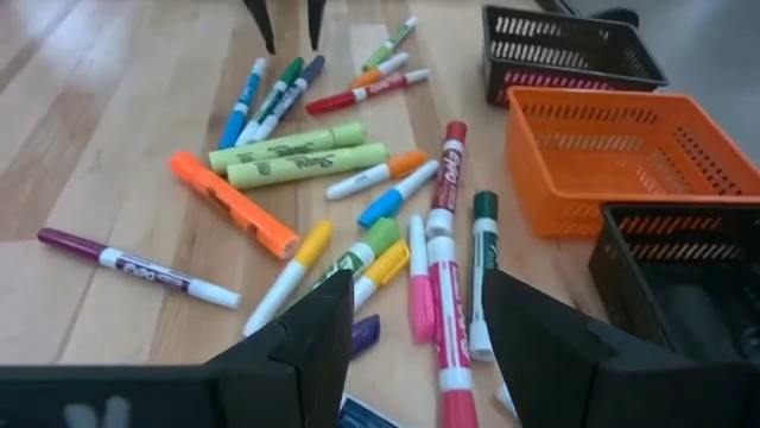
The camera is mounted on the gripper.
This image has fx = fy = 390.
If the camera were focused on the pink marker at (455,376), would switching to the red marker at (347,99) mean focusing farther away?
yes

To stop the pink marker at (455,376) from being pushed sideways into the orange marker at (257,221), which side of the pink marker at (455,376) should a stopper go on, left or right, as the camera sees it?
left

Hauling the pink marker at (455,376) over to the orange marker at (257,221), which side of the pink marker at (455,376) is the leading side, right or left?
left

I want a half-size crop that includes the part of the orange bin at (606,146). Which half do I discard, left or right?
left

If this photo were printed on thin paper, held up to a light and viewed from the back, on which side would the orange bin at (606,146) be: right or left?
left

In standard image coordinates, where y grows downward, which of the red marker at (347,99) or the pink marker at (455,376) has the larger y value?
the pink marker

